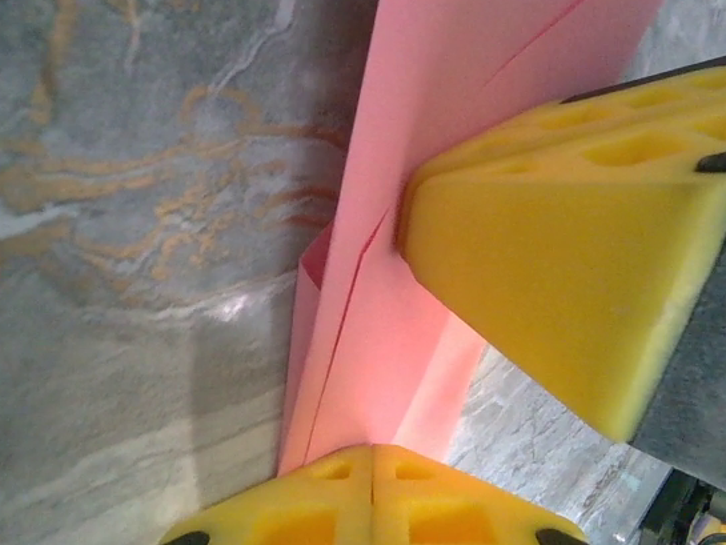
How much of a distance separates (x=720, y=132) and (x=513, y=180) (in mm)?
27

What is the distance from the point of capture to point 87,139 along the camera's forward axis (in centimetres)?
4.9

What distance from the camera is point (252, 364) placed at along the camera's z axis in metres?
0.070

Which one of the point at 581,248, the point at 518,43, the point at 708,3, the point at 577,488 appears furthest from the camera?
the point at 577,488

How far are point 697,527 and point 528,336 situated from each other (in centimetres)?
36.9

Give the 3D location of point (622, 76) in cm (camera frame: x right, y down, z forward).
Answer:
(6.1, -4.6, 12.3)

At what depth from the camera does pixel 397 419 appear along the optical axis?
3.76 inches

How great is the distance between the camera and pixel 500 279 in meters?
0.069

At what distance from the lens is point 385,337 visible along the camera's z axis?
0.085 m

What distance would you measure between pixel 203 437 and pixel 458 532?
37mm

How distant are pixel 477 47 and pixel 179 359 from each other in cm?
6.4

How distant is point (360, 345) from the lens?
3.20 inches

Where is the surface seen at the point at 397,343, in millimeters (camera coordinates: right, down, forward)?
(6, 12, 88)

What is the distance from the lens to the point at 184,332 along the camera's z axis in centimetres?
6.2

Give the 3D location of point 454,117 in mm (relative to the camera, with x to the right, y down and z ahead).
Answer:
(15, -24, 83)

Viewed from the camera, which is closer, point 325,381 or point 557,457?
point 325,381

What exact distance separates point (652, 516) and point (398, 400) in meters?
0.298

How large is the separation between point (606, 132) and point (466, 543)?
6.0 cm

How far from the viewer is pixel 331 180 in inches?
2.82

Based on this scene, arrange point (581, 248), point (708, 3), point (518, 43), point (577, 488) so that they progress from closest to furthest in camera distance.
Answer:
1. point (581, 248)
2. point (518, 43)
3. point (708, 3)
4. point (577, 488)

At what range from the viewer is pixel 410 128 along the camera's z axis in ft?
0.251

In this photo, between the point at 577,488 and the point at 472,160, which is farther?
the point at 577,488

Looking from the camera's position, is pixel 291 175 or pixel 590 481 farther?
pixel 590 481
